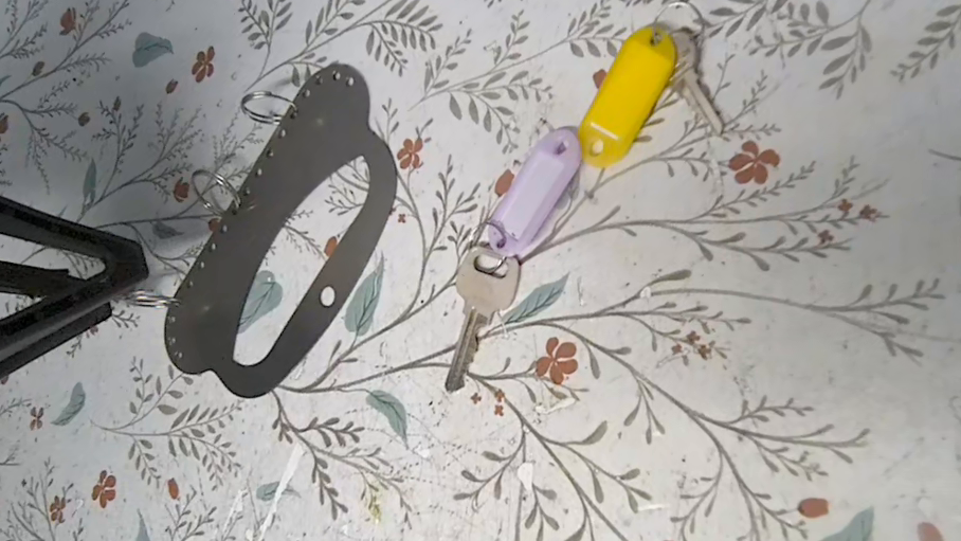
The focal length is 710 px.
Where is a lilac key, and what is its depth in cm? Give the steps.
Pixel: (519, 224)
Opposite edges: (501, 254), (575, 133)
Size in the image = √((575 − 501)² + (254 − 133)²) = 142 px
Real size ≈ 4.9 cm
Distance = focal length × real size ÷ size in the image = 710 × 4.9 ÷ 142 = 24.5 cm
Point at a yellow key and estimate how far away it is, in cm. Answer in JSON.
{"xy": [646, 60], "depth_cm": 24.6}
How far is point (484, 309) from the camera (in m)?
0.268
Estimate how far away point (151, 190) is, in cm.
35.9
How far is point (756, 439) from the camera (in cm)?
22.1
